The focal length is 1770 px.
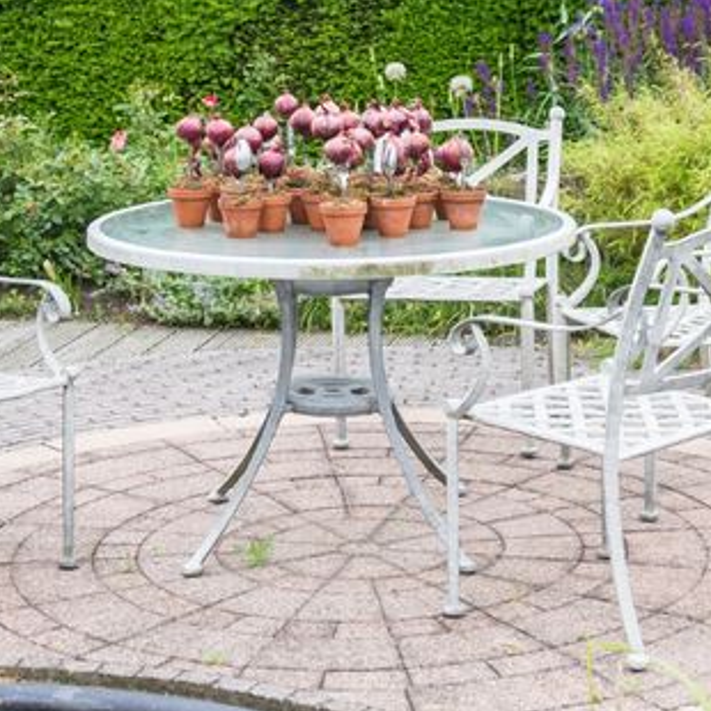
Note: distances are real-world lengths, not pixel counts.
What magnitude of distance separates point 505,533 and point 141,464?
4.27ft

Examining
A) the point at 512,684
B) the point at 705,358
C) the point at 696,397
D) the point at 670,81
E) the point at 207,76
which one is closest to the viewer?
the point at 512,684

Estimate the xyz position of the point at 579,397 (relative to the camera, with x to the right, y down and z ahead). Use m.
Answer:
(0.55, 0.10, 4.34)

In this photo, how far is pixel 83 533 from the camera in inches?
191

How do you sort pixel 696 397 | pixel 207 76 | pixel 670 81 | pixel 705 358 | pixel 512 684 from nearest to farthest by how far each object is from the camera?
pixel 512 684 → pixel 696 397 → pixel 705 358 → pixel 670 81 → pixel 207 76

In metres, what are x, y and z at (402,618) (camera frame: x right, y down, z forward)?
(0.11, 0.62, 4.16)

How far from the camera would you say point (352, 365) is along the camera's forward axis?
6.69m

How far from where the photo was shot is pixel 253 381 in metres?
6.59

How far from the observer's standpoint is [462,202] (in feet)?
14.8

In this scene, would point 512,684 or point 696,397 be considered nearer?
point 512,684

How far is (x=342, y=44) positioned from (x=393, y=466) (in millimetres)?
5302

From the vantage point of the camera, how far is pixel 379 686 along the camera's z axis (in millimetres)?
3752

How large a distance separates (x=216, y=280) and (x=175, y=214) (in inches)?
122

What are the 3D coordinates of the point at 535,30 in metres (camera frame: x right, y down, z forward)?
(1.05, -1.90, 10.29)

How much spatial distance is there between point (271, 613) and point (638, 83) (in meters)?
4.33

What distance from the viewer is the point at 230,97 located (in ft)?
33.9

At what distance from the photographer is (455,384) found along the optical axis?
6.44 metres

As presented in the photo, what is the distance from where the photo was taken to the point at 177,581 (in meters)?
4.45

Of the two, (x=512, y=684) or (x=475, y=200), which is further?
(x=475, y=200)

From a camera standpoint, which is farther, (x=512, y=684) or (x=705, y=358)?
(x=705, y=358)

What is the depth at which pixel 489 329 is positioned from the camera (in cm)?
753

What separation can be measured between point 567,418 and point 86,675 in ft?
4.07

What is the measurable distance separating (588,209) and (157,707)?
4.02 m
